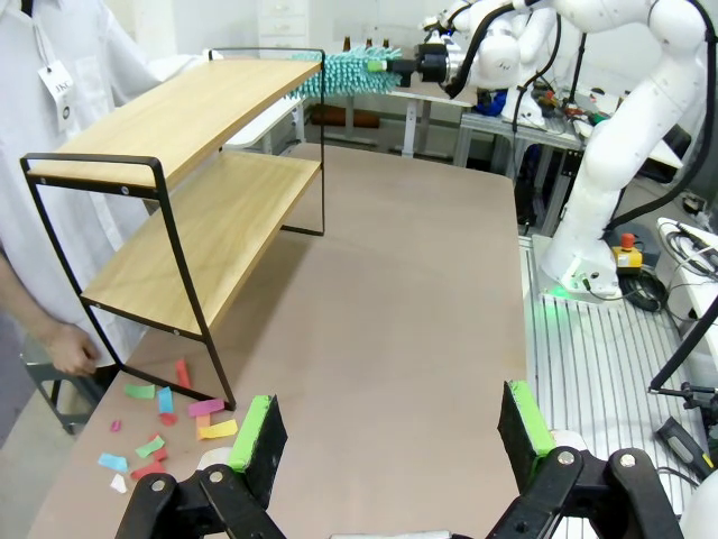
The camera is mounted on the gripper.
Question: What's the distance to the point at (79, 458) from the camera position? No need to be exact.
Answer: 0.42 m.

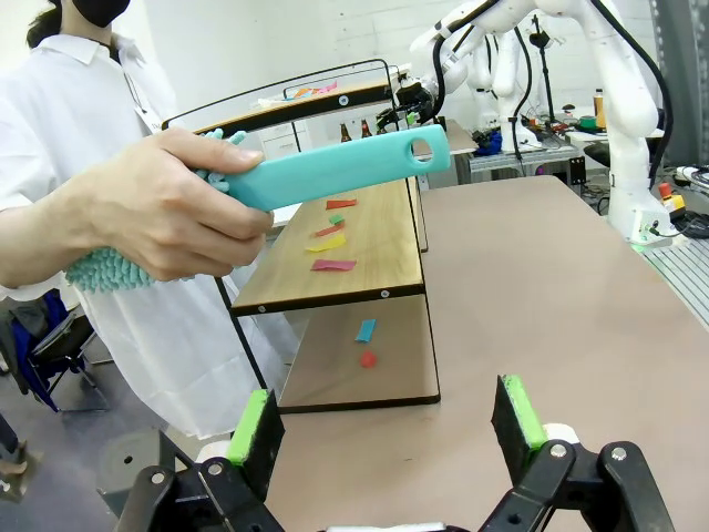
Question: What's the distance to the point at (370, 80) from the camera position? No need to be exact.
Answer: 0.29 m.

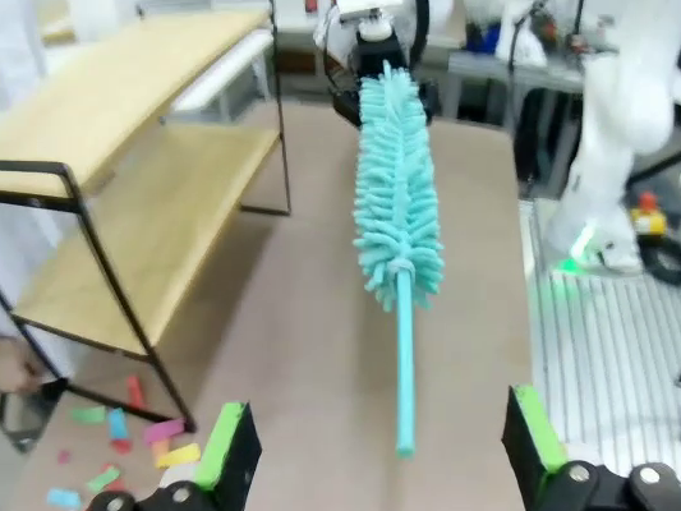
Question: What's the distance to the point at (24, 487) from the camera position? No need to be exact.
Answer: 0.43 m.

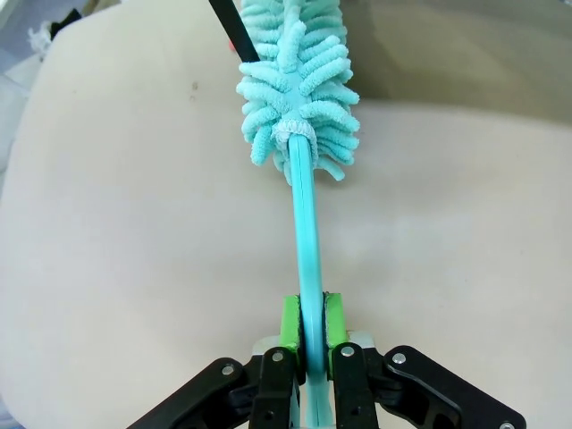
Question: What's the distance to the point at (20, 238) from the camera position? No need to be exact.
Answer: 0.30 m.

